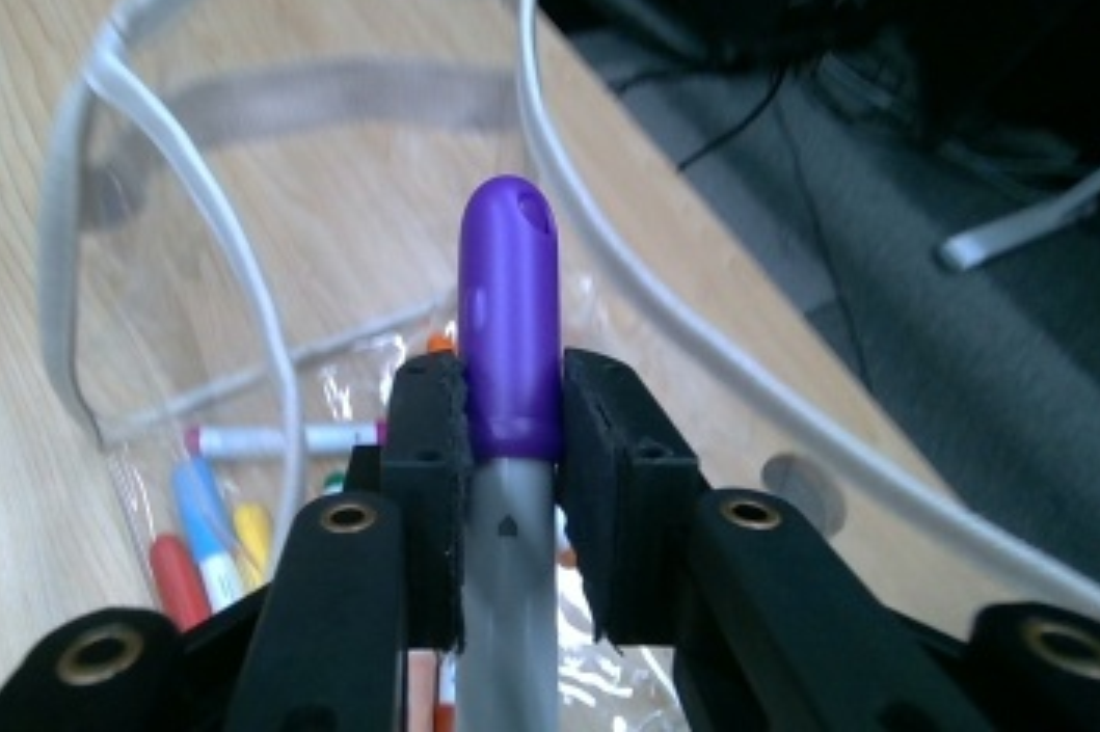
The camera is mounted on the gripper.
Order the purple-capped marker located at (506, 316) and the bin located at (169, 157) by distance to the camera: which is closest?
the purple-capped marker
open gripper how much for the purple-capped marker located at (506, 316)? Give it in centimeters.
1.6 cm
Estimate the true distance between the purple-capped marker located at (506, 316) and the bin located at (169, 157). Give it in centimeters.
9.4 cm
